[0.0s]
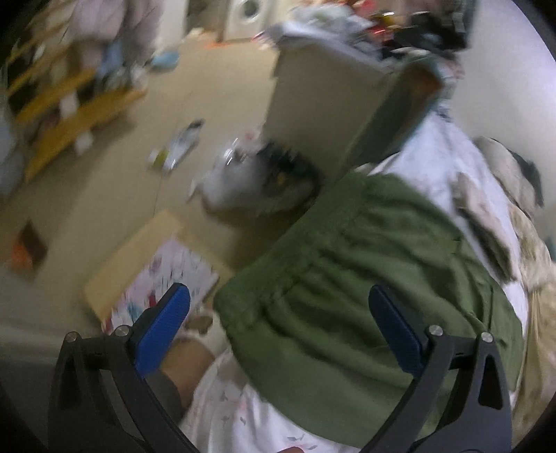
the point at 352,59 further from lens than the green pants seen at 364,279 Yes.
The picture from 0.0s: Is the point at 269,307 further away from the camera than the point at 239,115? No.
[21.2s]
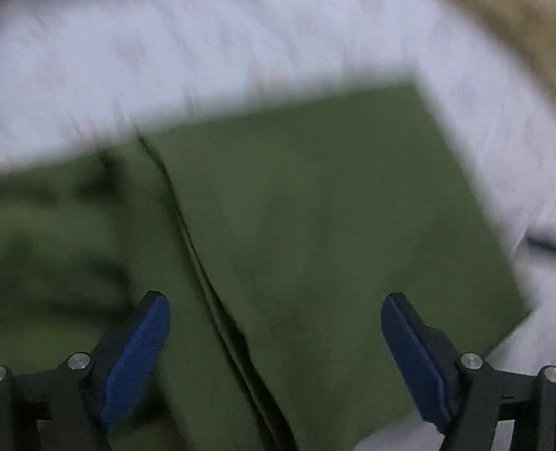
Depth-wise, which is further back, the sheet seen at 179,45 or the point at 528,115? The point at 528,115.
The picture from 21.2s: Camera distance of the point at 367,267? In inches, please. 7.8 inches.
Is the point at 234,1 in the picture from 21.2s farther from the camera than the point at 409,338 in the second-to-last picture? Yes.
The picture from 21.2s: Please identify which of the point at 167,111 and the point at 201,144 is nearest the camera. The point at 201,144.
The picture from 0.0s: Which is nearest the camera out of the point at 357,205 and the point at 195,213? The point at 357,205.
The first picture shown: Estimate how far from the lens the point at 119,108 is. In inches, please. 26.8 inches.
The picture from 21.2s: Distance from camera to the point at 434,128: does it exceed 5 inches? Yes.
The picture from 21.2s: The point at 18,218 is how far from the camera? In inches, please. 5.1 inches.
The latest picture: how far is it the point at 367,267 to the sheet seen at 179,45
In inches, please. 9.9 inches.
